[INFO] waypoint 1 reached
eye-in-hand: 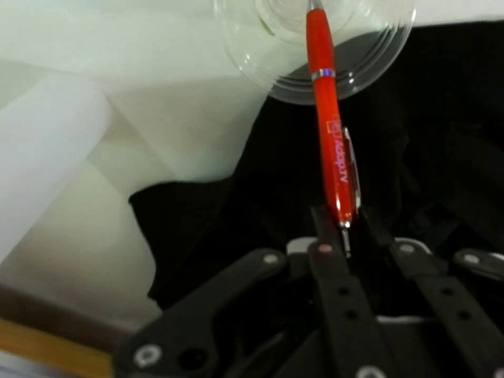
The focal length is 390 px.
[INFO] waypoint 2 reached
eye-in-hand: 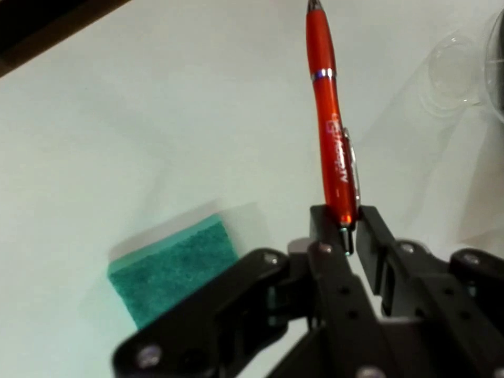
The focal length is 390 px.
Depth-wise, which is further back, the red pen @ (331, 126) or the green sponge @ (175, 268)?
the green sponge
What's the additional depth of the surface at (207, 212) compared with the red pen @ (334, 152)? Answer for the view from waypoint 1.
14.7 cm
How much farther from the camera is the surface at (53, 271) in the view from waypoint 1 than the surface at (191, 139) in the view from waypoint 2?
13.7 cm
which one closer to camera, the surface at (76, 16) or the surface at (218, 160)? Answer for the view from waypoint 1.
the surface at (76, 16)
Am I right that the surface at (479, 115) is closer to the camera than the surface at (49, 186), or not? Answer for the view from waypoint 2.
no
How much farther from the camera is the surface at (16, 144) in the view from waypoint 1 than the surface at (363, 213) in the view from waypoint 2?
5.3 cm
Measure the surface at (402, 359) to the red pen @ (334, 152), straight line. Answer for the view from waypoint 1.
9.8 cm
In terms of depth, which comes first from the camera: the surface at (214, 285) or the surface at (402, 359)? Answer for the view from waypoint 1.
the surface at (402, 359)
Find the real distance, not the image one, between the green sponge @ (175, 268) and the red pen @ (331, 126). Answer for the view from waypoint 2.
16.1 cm
